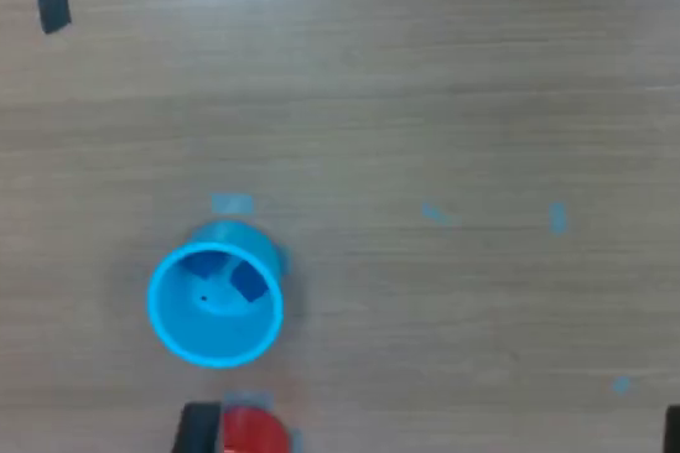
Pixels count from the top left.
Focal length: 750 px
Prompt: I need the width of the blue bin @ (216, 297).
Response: 11.1 cm

